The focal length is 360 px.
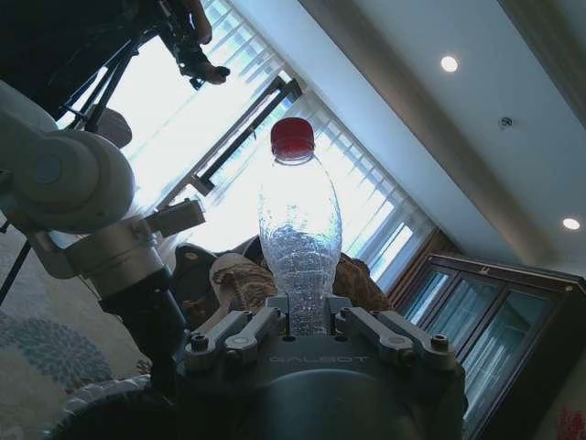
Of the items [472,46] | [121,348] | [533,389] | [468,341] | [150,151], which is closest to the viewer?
[121,348]

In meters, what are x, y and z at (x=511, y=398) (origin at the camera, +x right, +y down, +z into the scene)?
(1.437, 1.135, 2.283)

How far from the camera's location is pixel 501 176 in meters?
2.809

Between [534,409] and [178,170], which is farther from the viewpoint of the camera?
[178,170]

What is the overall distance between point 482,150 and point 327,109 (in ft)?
4.957

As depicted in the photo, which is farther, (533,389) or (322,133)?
(322,133)

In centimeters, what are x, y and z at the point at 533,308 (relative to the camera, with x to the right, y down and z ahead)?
(175.1, 61.6, 253.3)

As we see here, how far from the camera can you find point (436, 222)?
3.794 m

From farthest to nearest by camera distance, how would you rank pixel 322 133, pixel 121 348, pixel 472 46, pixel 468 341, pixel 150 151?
pixel 322 133, pixel 150 151, pixel 468 341, pixel 472 46, pixel 121 348

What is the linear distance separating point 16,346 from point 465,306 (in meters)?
3.052

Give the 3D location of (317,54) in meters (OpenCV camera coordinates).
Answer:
(0.232, -1.373, 2.908)

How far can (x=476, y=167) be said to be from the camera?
2909mm

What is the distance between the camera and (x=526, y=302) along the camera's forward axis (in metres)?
2.601

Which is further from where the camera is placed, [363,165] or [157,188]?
[363,165]

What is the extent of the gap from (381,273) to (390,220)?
586 mm

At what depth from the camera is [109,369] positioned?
52.45 inches

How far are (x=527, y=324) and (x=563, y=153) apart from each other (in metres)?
1.187

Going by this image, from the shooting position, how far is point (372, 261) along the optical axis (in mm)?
3825

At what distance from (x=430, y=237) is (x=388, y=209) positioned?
566mm

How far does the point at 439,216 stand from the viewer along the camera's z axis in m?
3.661

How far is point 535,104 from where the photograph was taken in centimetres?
210.5

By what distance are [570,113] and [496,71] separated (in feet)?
1.536

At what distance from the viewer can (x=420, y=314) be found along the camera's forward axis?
3.377 m
